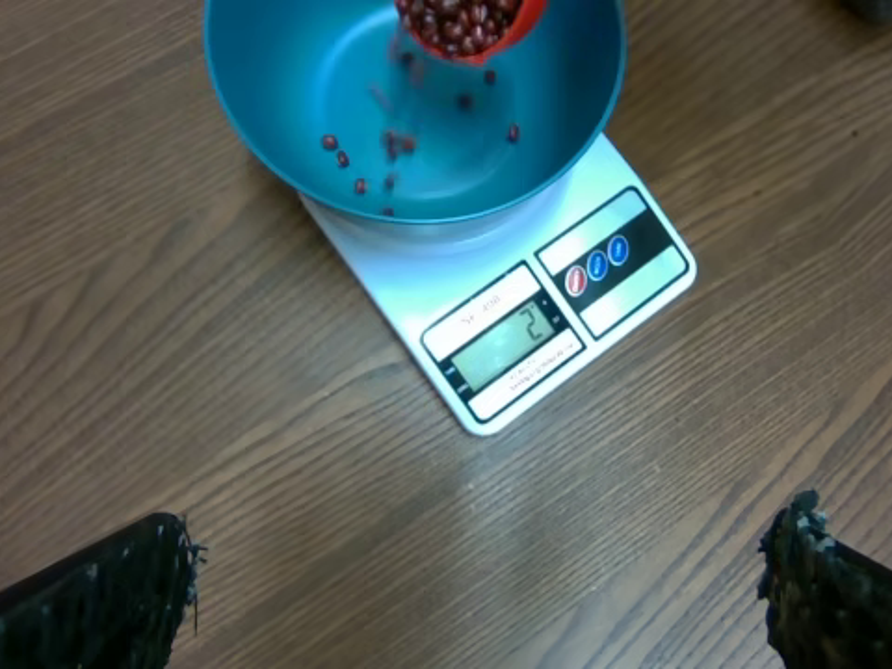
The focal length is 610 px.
Query: Along the gripper's forward direction, how far do the fingertips have left to the white scale at <510, 290> in cm? Reply in plain English.
Result: 21.4 cm.
Query: In the hand cam, gripper up or down to aim squarely at the blue bowl at <311, 77>? Reply in plain English.
Result: Up, in its own frame.
Query: Check whether the end effector's approach axis comes within 3 cm of the white scale at <510, 290>. Yes or no?
Result: no
